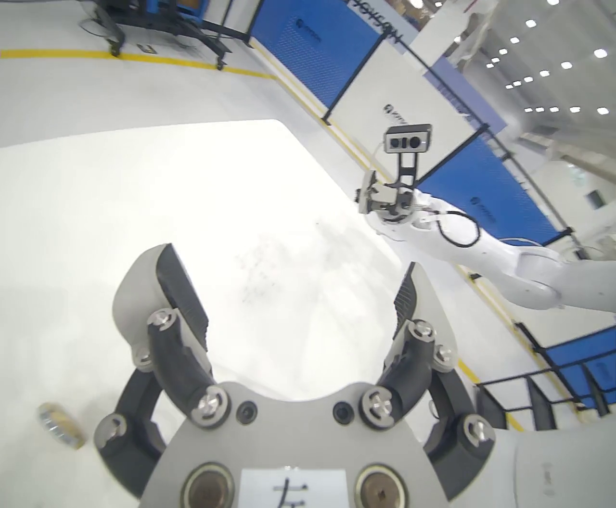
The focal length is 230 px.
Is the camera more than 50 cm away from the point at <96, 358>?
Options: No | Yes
No
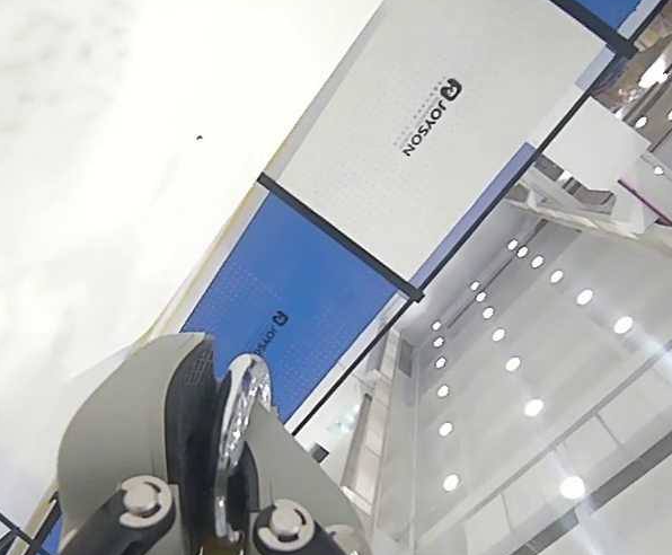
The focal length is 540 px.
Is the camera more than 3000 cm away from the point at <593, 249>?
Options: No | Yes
No
